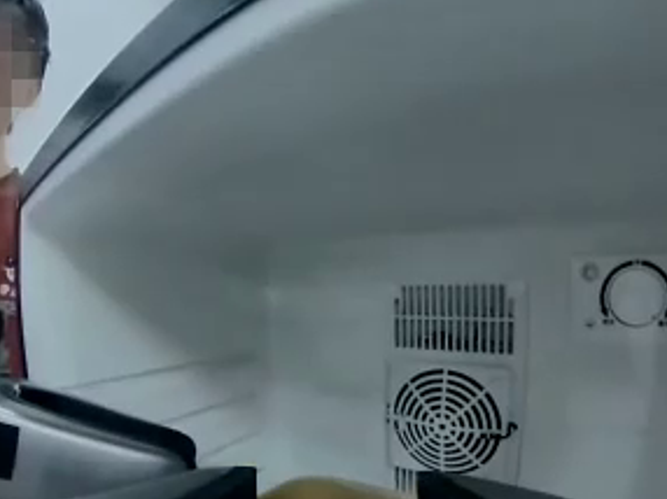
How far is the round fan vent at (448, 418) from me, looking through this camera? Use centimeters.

23.5 cm

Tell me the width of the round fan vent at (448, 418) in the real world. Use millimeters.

82 mm

